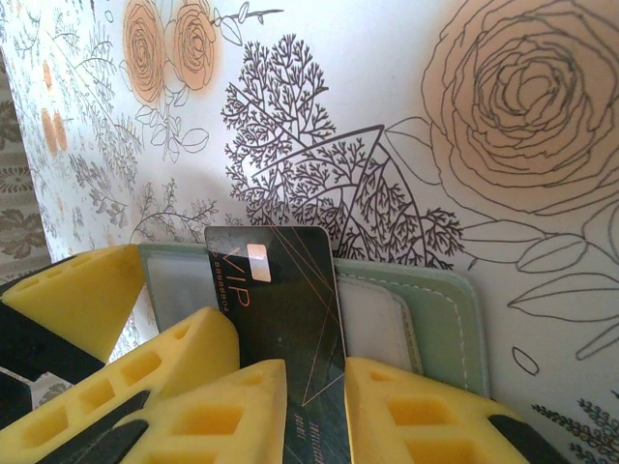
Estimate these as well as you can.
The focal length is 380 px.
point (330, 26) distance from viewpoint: 8.2 cm
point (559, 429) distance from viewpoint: 6.6 cm
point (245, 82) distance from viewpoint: 10.8 cm
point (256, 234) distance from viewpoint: 10.6 cm
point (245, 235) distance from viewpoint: 10.9 cm
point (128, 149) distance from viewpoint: 18.6 cm
